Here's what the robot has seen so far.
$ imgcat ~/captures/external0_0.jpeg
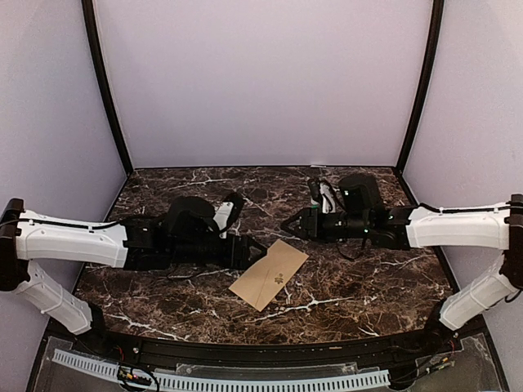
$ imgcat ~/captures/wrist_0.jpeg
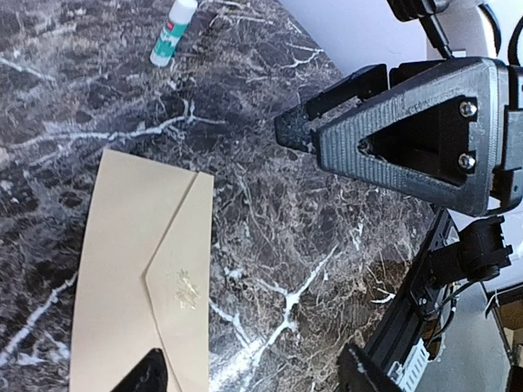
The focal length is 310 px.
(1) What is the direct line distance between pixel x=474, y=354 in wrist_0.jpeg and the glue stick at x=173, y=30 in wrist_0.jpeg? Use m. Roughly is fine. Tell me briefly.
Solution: Just about 0.74 m.
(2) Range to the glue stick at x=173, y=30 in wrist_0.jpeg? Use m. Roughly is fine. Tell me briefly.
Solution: Somewhere near 0.29 m.
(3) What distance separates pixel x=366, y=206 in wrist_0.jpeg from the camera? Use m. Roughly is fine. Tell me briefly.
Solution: The depth is 0.44 m.
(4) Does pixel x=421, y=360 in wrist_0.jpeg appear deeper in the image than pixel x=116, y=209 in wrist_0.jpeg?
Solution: Yep.
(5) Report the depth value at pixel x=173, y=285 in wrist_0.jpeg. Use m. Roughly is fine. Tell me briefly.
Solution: Pixel x=173, y=285 in wrist_0.jpeg sits about 0.24 m away.
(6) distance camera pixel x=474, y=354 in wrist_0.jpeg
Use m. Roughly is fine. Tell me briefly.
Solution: 0.47 m.
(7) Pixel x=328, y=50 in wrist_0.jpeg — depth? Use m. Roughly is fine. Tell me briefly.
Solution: Roughly 0.66 m from the viewpoint.
